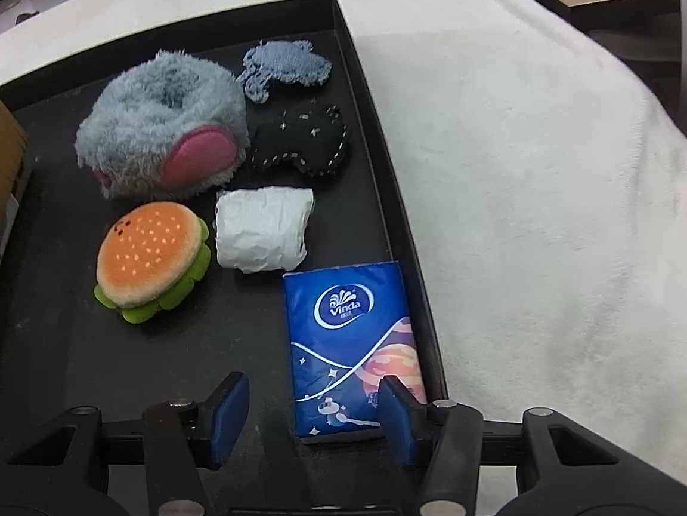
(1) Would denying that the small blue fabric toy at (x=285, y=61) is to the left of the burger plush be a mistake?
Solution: no
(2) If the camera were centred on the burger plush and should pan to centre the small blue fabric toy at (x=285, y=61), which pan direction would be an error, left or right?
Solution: left
